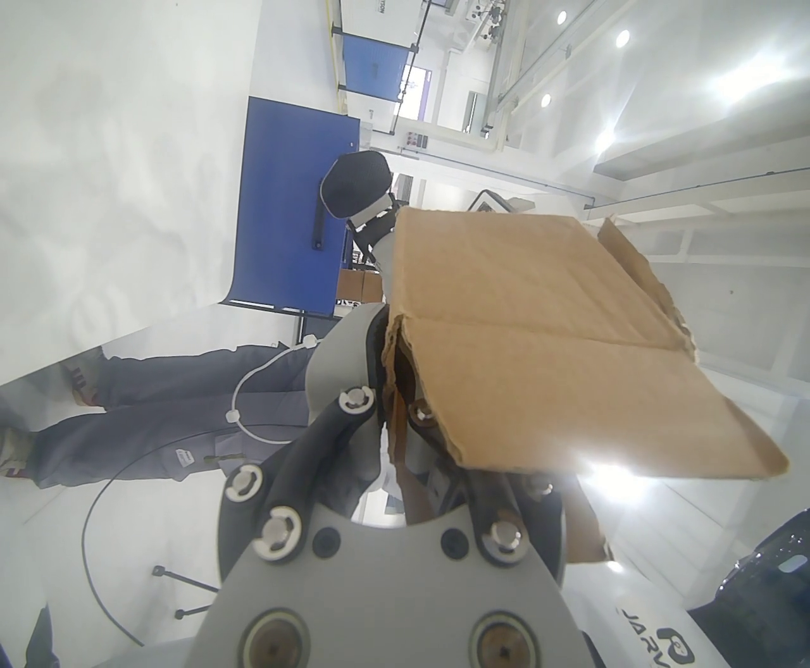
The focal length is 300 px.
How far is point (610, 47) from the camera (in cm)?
392.2
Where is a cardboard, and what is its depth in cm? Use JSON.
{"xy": [552, 351], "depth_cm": 9.7}
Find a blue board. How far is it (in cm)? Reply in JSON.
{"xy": [293, 145], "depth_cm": 57.8}
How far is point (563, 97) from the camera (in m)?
4.974
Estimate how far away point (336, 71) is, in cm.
432.5
